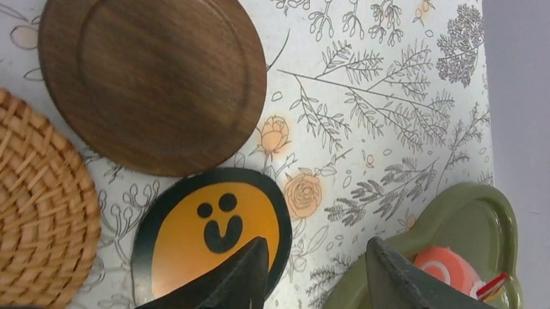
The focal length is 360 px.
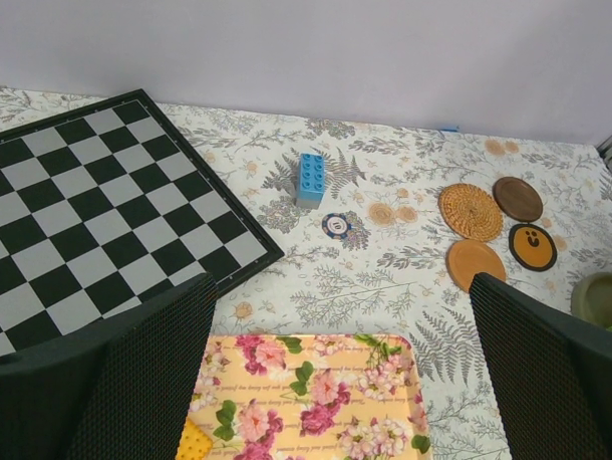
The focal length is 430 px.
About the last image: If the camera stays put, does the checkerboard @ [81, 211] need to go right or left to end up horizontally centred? right
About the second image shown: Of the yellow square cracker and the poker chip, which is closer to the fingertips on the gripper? the yellow square cracker
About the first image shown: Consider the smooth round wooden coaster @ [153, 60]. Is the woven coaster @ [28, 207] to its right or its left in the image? left
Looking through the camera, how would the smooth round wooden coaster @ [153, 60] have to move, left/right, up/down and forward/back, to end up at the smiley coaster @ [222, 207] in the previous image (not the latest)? 0.8 inches right, then 2.4 inches down, then 1.3 inches forward
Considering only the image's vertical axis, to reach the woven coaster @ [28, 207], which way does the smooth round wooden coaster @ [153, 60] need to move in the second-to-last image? down
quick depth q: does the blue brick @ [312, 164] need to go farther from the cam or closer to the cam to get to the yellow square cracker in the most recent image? closer
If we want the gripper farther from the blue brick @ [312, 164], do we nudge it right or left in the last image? right
